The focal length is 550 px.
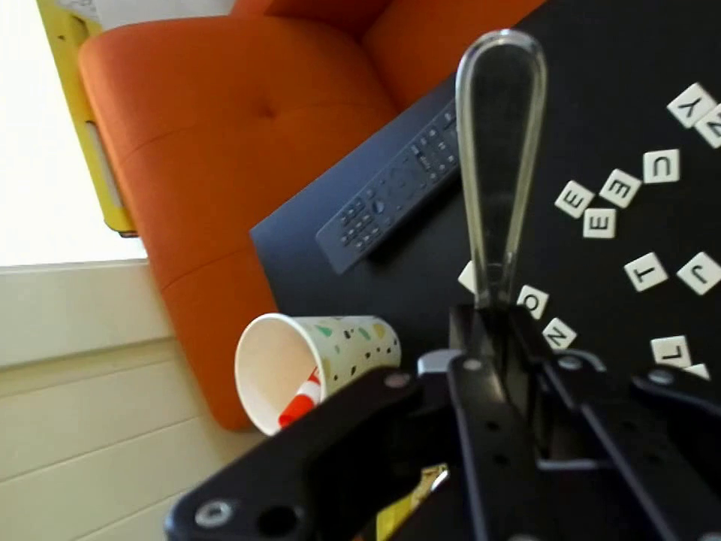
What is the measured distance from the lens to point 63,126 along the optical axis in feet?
2.653

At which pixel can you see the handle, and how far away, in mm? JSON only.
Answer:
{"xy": [499, 151], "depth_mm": 147}

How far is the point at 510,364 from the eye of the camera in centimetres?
15.5

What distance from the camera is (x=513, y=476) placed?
0.272ft

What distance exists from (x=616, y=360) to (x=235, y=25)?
781 mm

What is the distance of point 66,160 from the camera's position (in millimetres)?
788

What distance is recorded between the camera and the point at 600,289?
344mm

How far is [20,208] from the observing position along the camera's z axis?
716 mm

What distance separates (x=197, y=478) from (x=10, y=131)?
0.511 meters

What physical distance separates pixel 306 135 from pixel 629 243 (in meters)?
0.567

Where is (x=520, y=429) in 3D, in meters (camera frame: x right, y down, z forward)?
(0.028, 0.028, 0.096)

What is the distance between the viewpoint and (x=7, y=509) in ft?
1.824

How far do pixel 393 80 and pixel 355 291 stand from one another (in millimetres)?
596

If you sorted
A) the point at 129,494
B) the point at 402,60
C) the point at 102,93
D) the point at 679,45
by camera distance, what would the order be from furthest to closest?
1. the point at 402,60
2. the point at 102,93
3. the point at 129,494
4. the point at 679,45

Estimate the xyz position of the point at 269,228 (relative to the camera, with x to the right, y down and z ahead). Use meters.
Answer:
(-0.089, -0.042, 0.553)

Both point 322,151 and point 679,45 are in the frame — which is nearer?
point 679,45

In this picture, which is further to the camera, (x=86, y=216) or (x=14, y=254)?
(x=86, y=216)

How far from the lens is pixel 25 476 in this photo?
582 mm
